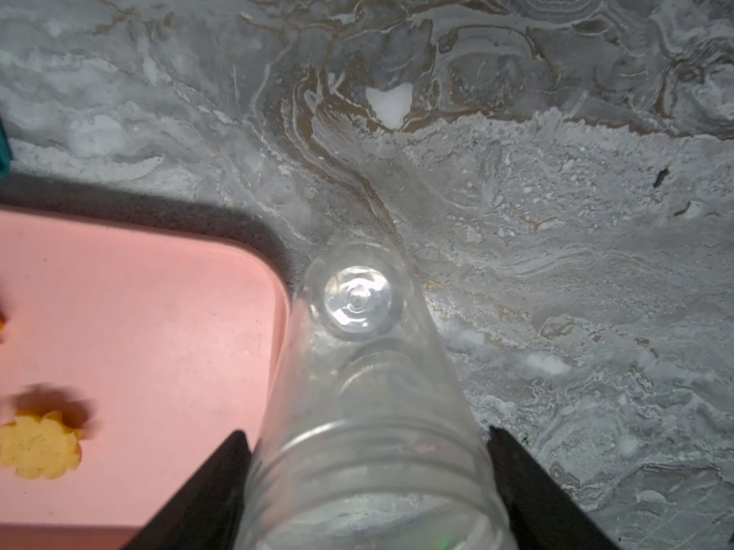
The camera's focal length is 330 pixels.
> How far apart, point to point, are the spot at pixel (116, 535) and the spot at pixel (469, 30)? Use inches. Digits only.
14.1
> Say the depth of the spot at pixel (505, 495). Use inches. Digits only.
3.0
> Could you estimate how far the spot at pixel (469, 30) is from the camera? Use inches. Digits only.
5.5
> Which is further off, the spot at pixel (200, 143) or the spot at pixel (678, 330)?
spot at pixel (678, 330)
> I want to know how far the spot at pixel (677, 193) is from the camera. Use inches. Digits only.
7.0
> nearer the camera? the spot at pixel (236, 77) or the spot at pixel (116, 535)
spot at pixel (236, 77)
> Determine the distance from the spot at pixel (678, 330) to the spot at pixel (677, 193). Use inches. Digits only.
3.5
